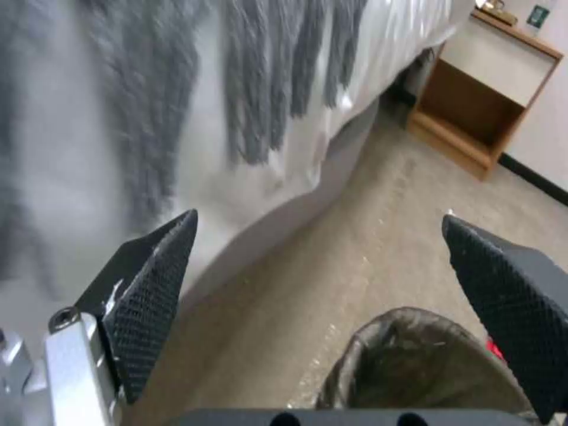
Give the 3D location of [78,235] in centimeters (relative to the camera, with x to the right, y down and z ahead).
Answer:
(-7.8, 0.6, 10.9)

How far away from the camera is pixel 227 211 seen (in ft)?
0.697

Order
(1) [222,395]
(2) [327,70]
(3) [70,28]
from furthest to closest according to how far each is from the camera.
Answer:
(1) [222,395], (2) [327,70], (3) [70,28]

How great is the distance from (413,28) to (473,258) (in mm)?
582

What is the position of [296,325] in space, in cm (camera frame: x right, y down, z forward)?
(2.8, 16.1, 56.5)

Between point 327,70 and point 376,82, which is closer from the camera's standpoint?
point 327,70

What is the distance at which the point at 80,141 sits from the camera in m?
0.098

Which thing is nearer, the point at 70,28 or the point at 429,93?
the point at 70,28

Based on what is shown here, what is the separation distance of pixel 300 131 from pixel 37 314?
0.687ft

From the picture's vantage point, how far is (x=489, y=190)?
1.221 m

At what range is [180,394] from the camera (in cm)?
43.0

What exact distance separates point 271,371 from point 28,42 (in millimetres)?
479

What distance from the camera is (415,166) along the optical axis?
1136mm

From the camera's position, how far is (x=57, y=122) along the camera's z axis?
91 millimetres

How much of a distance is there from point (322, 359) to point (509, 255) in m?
0.496

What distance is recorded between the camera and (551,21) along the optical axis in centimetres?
116.6

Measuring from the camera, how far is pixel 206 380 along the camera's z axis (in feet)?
1.485

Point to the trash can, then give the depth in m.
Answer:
[409,360], 0.302 m
